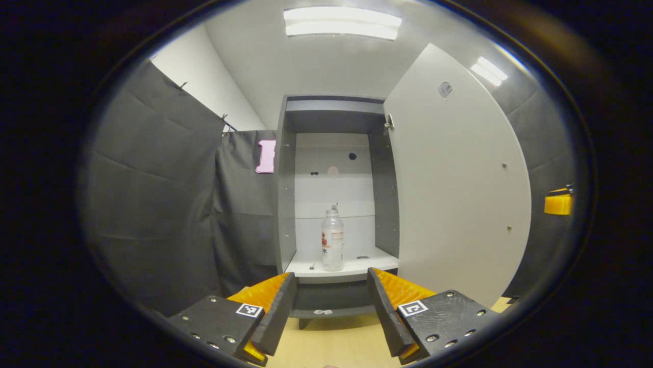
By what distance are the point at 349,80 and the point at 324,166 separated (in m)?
2.287

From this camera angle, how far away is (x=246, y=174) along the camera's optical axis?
1264 mm

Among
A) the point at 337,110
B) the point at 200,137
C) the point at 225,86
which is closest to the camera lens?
the point at 337,110

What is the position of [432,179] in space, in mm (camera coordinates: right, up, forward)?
(250, 14, 322)

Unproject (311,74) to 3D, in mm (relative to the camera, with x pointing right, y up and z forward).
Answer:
(-222, 1988, 2041)

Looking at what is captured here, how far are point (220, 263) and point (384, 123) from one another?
146.7cm

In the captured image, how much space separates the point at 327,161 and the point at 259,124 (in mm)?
3047

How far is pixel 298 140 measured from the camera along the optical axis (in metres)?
0.828

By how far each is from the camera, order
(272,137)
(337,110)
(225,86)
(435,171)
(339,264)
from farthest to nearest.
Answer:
(225,86) → (272,137) → (337,110) → (339,264) → (435,171)

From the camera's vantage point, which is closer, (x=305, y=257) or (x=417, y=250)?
(x=417, y=250)

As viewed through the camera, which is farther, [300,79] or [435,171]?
[300,79]

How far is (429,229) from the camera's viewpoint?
12.61 inches

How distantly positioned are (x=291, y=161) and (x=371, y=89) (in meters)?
2.546

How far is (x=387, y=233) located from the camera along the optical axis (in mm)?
581

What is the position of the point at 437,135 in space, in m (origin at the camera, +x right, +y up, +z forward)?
(0.252, 0.126, 0.290)

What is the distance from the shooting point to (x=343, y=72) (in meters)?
1.964

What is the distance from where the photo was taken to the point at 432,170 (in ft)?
1.056

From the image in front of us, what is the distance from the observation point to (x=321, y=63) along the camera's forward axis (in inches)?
69.88

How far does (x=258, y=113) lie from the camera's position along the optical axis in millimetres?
2994

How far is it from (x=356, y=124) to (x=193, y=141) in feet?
4.083

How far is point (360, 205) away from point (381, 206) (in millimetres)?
128

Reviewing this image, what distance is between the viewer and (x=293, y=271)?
0.439m

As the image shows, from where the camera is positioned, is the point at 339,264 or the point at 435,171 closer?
the point at 435,171
